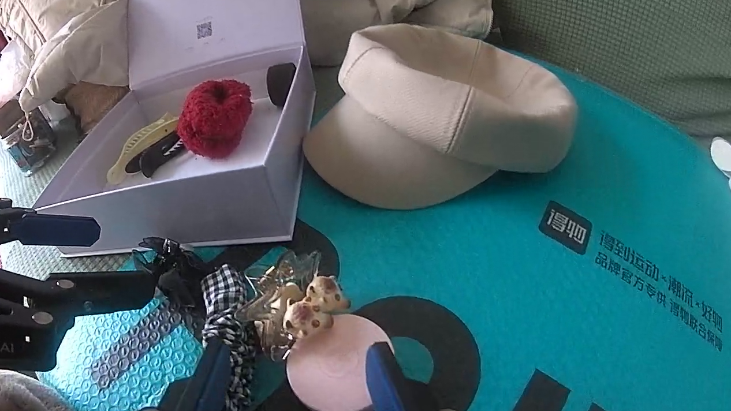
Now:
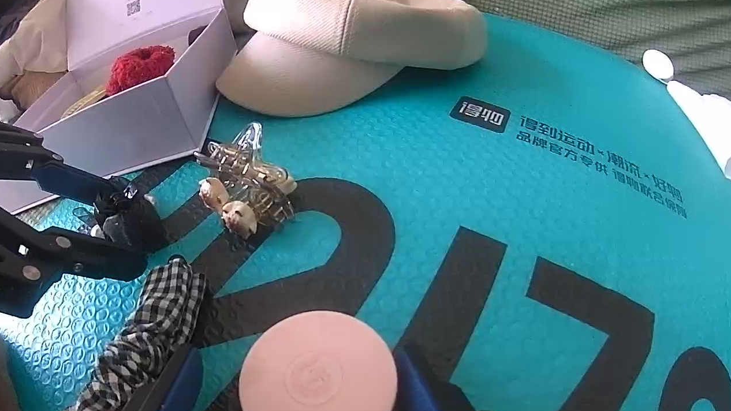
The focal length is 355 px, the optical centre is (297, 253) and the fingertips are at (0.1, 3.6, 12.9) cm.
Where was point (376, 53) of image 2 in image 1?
[482, 157]
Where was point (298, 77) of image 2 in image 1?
[396, 166]
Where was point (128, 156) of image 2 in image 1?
[210, 230]
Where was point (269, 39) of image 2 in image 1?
[369, 117]
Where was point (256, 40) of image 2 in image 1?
[352, 112]
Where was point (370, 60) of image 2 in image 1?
[474, 162]
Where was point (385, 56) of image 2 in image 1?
[490, 160]
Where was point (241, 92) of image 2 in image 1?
[332, 169]
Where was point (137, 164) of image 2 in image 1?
[219, 239]
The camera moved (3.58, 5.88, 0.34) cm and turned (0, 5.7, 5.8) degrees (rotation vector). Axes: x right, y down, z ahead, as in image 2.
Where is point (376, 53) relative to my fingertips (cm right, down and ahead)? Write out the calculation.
Match in image 1: (482, 157)
Lens distortion: too large to triangulate
Depth: about 19.6 cm
Right of the camera: about 5.1 cm
Down from the camera: about -12.7 cm
From the fingertips = (right, down, depth) - fingertips = (5.1, -12.7, 19.6) - (0.1, 3.6, 12.9) = (5.0, -16.3, 6.7) cm
Would the fingertips close on that exact spot? no
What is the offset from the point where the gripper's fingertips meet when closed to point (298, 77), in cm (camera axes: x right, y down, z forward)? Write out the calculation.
Match in image 1: (396, 166)
Lens distortion: too large to triangulate
Depth: about 21.9 cm
Right of the camera: about 0.1 cm
Down from the camera: about -12.0 cm
From the fingertips = (right, down, depth) - fingertips = (0.1, -12.0, 21.9) - (0.1, 3.6, 12.9) = (0.0, -15.6, 9.0) cm
Would the fingertips close on that exact spot? no
